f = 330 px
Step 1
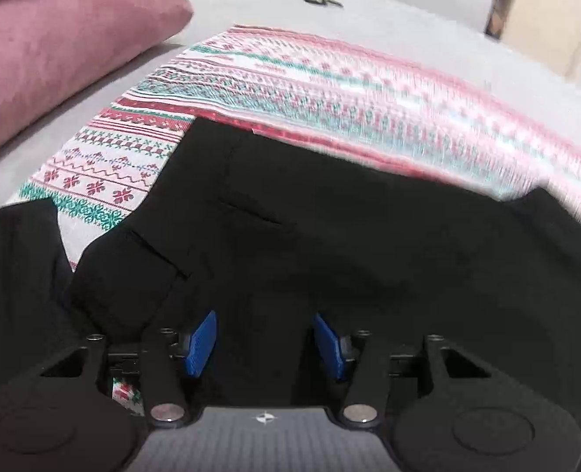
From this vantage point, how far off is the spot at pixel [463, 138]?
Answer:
Maybe 32.6 cm.
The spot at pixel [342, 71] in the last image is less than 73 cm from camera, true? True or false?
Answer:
true
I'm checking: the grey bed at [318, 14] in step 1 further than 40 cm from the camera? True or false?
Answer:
true
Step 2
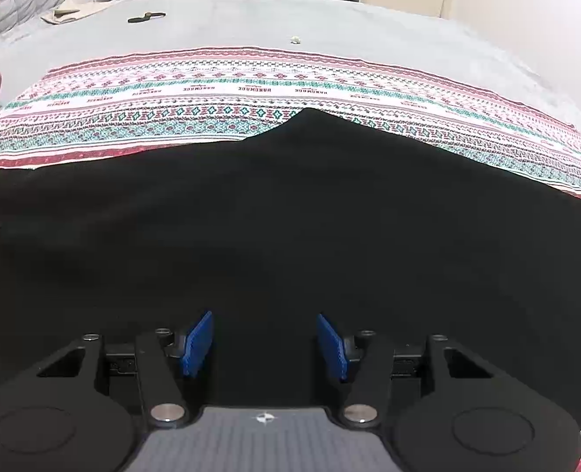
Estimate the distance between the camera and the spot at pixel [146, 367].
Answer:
Looks like 7.3 cm.
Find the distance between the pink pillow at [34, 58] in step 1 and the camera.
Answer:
I'd say 20.6 cm.
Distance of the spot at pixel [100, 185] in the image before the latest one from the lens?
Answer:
It's about 22.2 cm away.
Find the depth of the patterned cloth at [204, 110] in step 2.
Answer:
Looks like 31.8 cm.
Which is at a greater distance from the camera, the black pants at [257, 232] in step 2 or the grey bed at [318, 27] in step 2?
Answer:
The more distant is the grey bed.
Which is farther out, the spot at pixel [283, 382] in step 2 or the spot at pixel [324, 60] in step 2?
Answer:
The spot at pixel [324, 60] in step 2 is farther.
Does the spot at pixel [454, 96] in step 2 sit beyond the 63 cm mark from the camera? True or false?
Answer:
false
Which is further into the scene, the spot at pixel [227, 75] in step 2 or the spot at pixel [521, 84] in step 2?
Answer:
The spot at pixel [521, 84] in step 2 is further away.
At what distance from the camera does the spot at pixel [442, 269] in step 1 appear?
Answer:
Maybe 19.6 cm.
